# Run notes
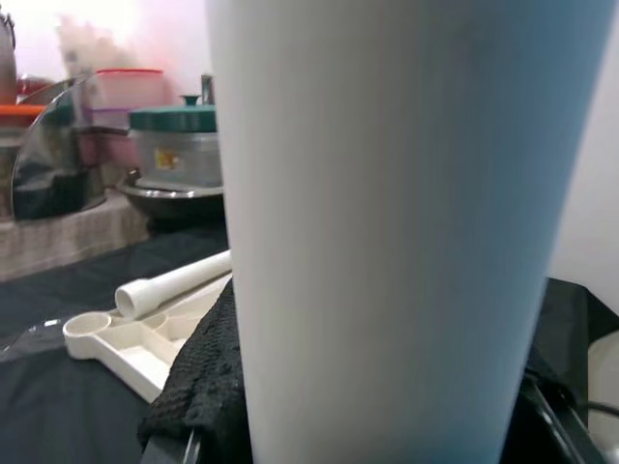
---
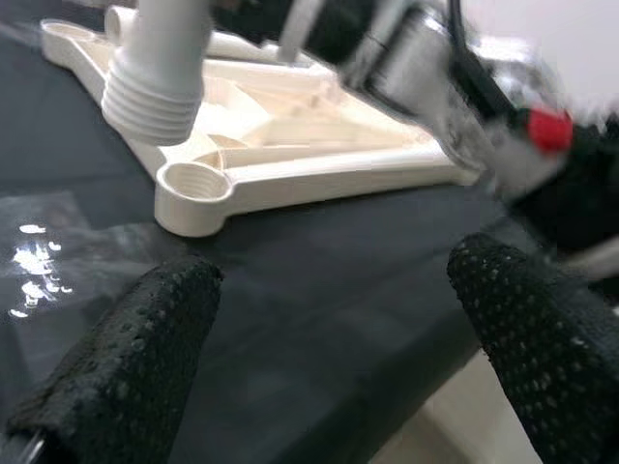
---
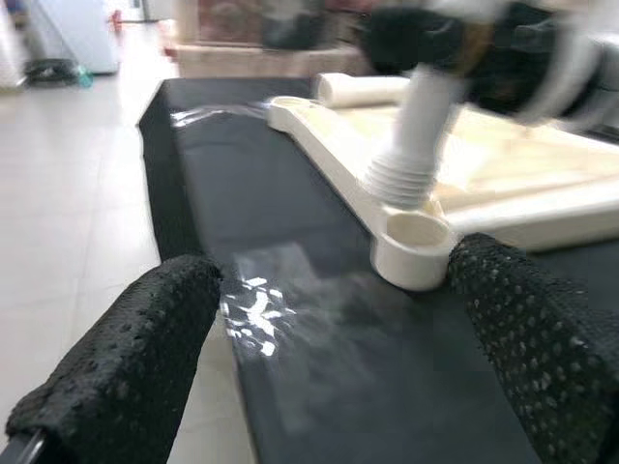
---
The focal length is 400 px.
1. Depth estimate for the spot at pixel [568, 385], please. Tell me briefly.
Maybe 6.1 centimetres.
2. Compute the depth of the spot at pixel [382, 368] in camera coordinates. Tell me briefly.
About 24.6 centimetres.
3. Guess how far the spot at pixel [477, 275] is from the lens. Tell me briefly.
8.9 centimetres from the camera.
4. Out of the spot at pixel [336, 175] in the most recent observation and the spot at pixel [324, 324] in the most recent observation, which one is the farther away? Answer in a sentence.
That would be the spot at pixel [336, 175] in the most recent observation.
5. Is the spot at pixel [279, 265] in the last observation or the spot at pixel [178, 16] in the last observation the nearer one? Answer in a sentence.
Pretty sure it's the spot at pixel [279, 265] in the last observation.
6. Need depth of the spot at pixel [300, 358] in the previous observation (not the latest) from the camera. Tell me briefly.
Somewhere near 26.7 centimetres.
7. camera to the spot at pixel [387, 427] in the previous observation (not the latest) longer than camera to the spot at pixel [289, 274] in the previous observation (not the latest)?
Nope.
